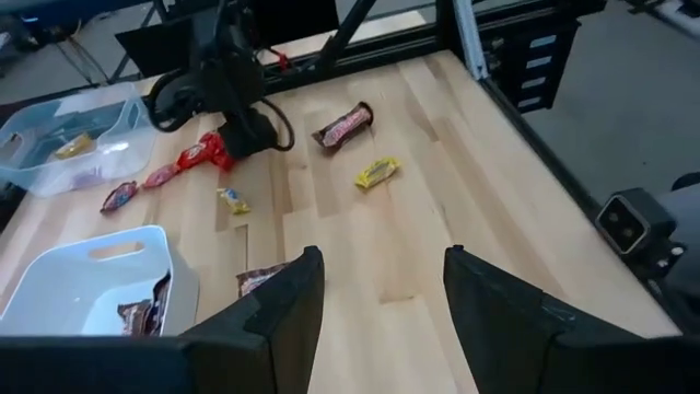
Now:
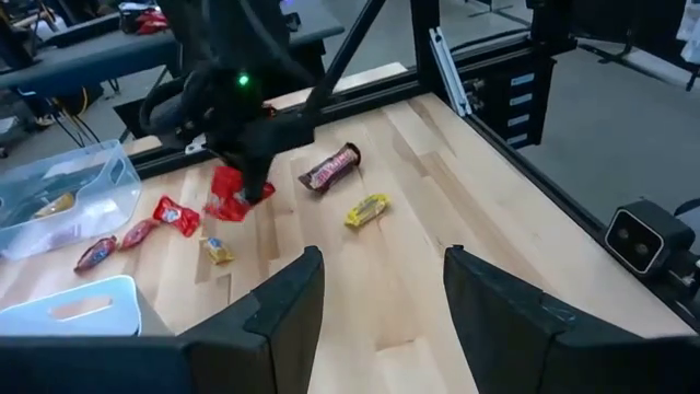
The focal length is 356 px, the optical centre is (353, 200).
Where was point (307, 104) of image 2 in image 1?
[321, 57]
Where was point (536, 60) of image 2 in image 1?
[560, 21]
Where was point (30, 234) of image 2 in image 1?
[53, 174]
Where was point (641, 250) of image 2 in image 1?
[627, 233]
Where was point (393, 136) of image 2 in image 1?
[406, 96]
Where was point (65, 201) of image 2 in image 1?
[82, 142]
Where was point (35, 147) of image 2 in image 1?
[32, 70]
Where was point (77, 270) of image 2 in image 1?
[102, 211]
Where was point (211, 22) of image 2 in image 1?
moved
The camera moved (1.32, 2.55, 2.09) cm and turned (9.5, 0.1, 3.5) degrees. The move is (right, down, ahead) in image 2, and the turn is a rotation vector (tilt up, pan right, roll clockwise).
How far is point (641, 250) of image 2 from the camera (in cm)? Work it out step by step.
Same point in image 1: (627, 233)
Lens distortion: small
With the camera's turn undone = (627, 233) rotated by (-9.5, -0.1, -3.5) degrees = (636, 276)
Parallax in y = 276 - 250 = 26 px
Pixels from centre = 276 - 200 = 76 px
Depth = (focal length * move down - pixels from centre * move ahead) / parallax = (356 * 2.55 - 76 * 2.09) / 26 = (907.8 - 158.84) / 26 = 748.96 / 26 = 28.8 cm
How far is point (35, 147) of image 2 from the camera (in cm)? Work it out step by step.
Same point in image 1: (32, 70)
Lens distortion: small
With the camera's turn undone = (32, 70) rotated by (-9.5, -0.1, -3.5) degrees = (39, 152)
Parallax in y = 152 - 147 = 5 px, too small to triangulate
Depth by eye ≈ 312.1 cm
